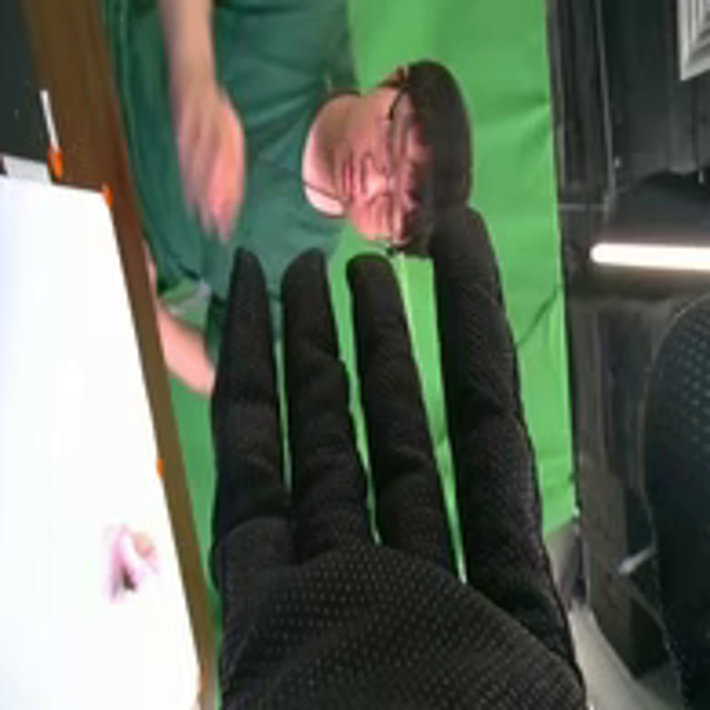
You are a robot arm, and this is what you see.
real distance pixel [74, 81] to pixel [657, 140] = 2616 millimeters
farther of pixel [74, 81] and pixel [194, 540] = pixel [194, 540]
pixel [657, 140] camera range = 2119 millimeters
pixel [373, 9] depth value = 1311 millimeters
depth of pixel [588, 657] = 3282 millimeters
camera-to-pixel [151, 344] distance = 438 millimeters
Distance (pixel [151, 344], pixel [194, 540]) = 135 millimeters
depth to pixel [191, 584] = 450 millimeters
